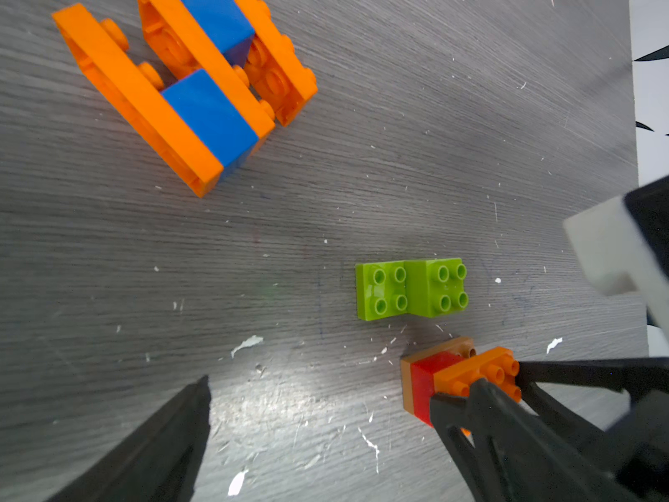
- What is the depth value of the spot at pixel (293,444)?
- 6.0 inches
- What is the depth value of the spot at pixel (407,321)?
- 7.7 inches
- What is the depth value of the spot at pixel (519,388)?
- 7.0 inches
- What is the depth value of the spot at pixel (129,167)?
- 4.7 inches
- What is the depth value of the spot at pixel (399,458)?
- 7.3 inches
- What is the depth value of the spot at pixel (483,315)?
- 9.3 inches
